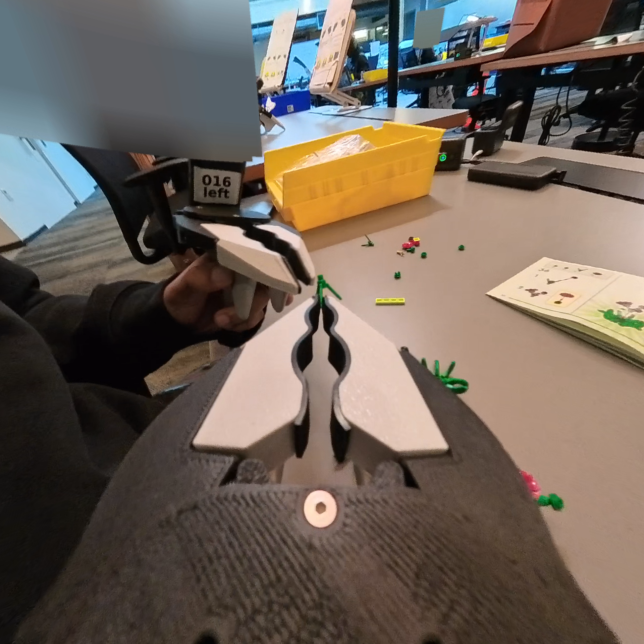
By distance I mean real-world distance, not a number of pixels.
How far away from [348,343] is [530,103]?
277.8cm

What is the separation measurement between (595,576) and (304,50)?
641.7 centimetres

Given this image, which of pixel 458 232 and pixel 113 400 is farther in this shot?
pixel 458 232

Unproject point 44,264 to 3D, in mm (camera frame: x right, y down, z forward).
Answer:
(-2577, -530, 2506)

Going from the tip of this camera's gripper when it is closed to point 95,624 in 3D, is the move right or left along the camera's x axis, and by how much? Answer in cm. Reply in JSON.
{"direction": "left", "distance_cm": 3.2}

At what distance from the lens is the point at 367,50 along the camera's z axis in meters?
4.754

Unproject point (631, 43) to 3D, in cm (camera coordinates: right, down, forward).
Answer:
(131.4, -118.1, 114.6)

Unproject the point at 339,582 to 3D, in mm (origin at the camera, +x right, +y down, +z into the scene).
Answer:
(3, 40, 41)

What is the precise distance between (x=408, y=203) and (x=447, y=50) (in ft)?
15.723

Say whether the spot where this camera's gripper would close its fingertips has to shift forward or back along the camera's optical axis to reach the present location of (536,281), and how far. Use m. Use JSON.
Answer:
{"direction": "forward", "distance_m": 0.135}

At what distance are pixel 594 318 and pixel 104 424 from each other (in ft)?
1.329

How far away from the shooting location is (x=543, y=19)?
1.505 m

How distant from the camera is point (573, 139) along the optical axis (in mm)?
2670

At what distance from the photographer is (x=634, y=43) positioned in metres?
1.141

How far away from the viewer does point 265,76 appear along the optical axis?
2077 millimetres

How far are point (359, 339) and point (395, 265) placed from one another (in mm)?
287

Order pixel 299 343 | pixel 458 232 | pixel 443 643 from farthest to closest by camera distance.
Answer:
1. pixel 458 232
2. pixel 299 343
3. pixel 443 643

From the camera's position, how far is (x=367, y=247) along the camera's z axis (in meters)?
0.407

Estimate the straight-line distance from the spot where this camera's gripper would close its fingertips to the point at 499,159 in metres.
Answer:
0.693

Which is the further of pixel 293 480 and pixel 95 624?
pixel 293 480

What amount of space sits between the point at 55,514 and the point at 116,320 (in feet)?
0.592

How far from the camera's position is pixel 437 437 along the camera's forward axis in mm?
67

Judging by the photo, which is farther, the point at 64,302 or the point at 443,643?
the point at 64,302

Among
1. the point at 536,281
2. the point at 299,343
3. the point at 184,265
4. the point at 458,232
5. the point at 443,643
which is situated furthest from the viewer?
the point at 184,265

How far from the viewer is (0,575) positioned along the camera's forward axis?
11.0cm

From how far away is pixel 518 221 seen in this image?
0.393m

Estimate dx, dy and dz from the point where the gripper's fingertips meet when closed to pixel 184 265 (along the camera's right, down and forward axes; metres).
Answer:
(-0.954, -0.379, 1.728)
